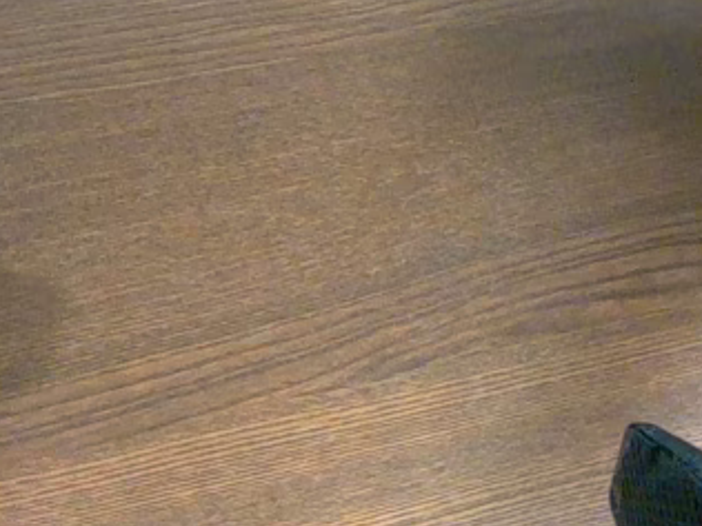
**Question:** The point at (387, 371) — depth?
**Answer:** around 33.5 cm

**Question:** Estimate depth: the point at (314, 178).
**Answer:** around 35.7 cm

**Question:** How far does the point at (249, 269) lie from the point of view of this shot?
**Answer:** around 33.9 cm

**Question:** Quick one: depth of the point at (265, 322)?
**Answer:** around 33.3 cm

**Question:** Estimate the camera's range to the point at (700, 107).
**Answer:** around 39.8 cm

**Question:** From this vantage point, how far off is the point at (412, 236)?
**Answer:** around 35.5 cm

